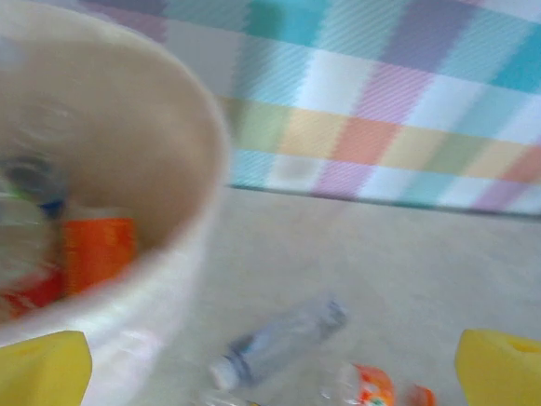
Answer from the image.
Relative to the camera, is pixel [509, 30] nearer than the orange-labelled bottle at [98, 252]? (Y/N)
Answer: N
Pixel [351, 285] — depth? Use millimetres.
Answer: 548 millimetres
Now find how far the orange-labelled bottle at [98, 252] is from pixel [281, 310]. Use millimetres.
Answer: 267 millimetres
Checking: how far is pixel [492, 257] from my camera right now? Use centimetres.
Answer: 66.8 centimetres
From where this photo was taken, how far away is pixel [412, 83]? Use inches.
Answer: 19.7 inches
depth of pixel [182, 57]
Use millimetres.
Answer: 437 millimetres
